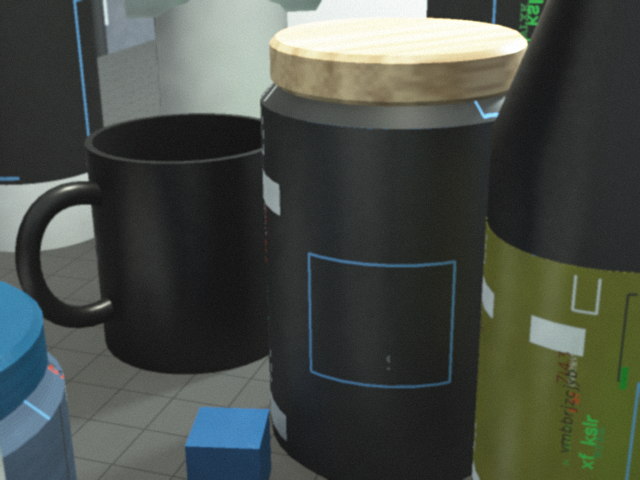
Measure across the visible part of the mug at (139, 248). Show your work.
Physical span ≈ 11.6 cm
Edge pixels: (135, 119), (144, 369)
Span in the image = sqrt((144 - 135)^2 + (369 - 119)^2) = 250 px
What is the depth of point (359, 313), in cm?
28.9
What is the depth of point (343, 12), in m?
1.208
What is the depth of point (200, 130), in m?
0.443
